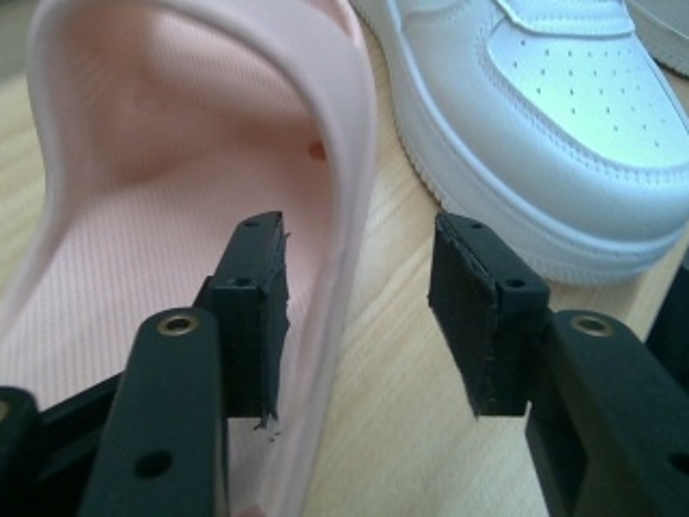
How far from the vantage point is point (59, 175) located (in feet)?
0.49

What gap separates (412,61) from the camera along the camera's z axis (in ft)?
0.64

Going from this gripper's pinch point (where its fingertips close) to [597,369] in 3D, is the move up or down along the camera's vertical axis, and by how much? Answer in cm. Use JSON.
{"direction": "down", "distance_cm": 2.0}

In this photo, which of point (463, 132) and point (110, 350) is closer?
point (110, 350)

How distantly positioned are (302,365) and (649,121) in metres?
0.14

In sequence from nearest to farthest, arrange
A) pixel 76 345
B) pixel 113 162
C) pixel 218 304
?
pixel 218 304, pixel 76 345, pixel 113 162

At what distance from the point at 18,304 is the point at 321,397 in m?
0.10

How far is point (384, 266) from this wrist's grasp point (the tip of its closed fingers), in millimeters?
72

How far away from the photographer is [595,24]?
16.5 cm

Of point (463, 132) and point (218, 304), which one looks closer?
point (218, 304)

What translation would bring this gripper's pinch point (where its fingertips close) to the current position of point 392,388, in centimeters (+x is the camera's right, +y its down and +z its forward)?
(1.5, 4.8, 4.8)

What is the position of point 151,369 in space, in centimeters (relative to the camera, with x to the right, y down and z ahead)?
(-2.7, 1.5, 6.4)

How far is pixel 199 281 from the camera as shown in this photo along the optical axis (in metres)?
0.16

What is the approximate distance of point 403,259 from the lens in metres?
0.18

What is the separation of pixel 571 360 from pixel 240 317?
5.1cm

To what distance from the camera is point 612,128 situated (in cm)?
15.3

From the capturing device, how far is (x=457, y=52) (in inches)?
6.75

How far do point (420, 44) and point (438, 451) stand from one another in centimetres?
15.3

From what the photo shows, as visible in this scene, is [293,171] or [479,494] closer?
[479,494]

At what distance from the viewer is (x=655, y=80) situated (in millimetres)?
173

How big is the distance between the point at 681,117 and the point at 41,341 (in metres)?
0.23

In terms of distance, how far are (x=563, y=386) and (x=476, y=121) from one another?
0.12 m

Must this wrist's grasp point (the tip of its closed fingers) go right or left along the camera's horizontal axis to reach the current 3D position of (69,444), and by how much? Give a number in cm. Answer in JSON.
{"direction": "left", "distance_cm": 4.0}

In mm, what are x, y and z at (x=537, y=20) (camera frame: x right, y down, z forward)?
(65, -81, 159)

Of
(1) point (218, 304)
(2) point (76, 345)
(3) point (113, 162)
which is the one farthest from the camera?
(3) point (113, 162)

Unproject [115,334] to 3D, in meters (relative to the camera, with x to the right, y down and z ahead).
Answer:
(-0.072, 0.024, 0.144)

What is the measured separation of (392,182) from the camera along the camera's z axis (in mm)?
199
